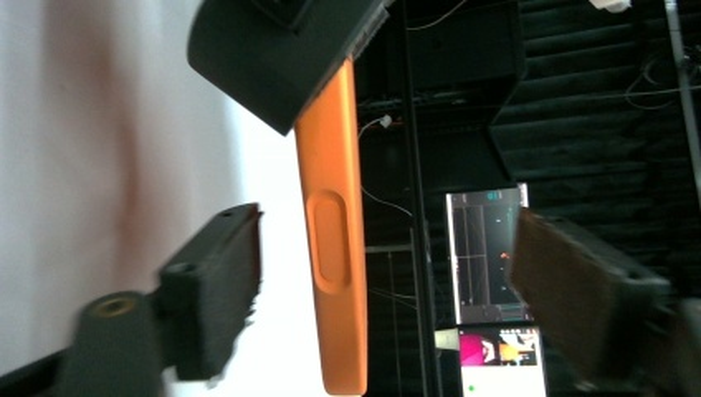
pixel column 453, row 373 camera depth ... 1.35 meters.
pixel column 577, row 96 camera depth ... 1.45 meters.
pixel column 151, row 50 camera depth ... 0.14 meters.
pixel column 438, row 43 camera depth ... 1.21 meters.
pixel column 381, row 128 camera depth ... 1.62 meters.
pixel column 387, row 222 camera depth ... 1.59 meters.
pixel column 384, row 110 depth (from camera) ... 1.64 meters.
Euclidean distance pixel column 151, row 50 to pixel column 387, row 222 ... 1.48 meters.
